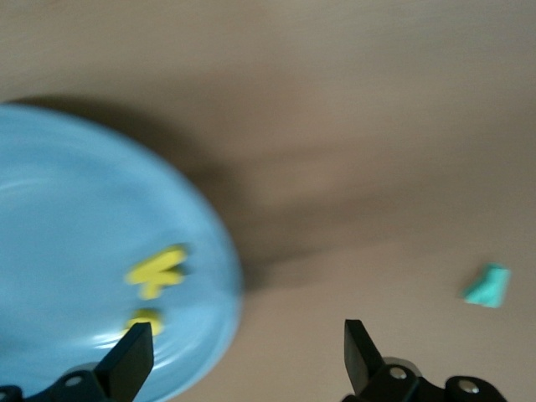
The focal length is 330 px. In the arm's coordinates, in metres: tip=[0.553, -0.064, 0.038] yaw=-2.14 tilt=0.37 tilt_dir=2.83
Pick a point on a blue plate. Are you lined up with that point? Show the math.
Blue plate: pixel (68, 185)
Where the gripper would land: (246, 272)
Gap right in the picture ≈ -0.086 m
Gap up in the picture ≈ 0.067 m
Picture right, in the arm's axes = (cos(yaw), sin(yaw)) = (cos(-2.14), sin(-2.14)) = (-0.539, -0.842)
Picture up, in the arm's axes = (-sin(yaw), cos(yaw)) = (0.842, -0.539)
Move = gap right * picture right + gap up * picture up = -0.086 * (-0.539, -0.842) + 0.067 * (0.842, -0.539) = (0.103, 0.036) m
Goal = tip + move = (0.553, -0.064) + (0.103, 0.036) = (0.656, -0.028) m
Distance to move = sqrt(0.103^2 + 0.036^2) = 0.109 m
Lined up (within 0.02 m)? 0.109 >= 0.02, so no
